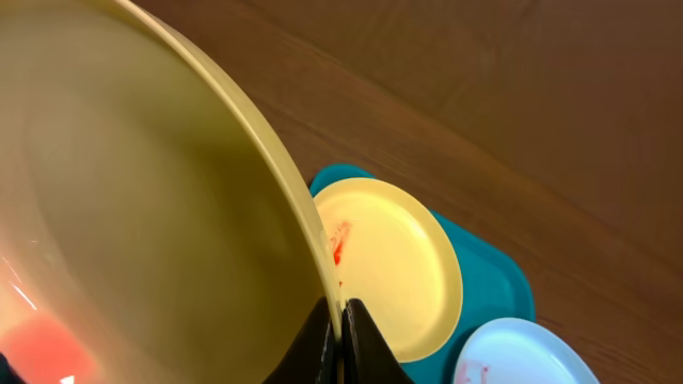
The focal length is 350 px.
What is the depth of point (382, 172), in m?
0.435
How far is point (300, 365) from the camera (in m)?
0.060
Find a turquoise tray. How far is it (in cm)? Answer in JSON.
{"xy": [496, 289], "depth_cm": 41.2}
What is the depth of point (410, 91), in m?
0.536
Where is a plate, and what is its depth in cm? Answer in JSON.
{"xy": [390, 243], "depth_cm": 37.1}
